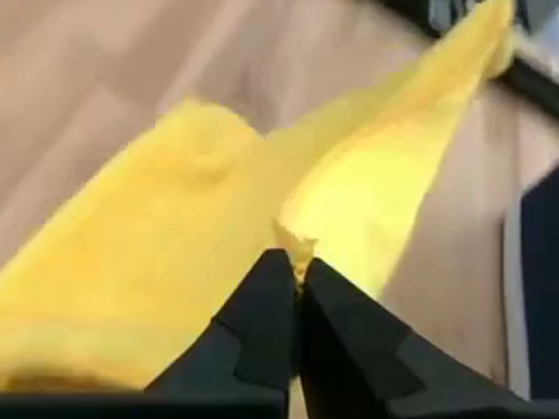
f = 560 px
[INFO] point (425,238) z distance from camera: 0.48 m
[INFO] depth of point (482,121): 0.63 m
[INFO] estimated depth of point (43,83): 0.37 m
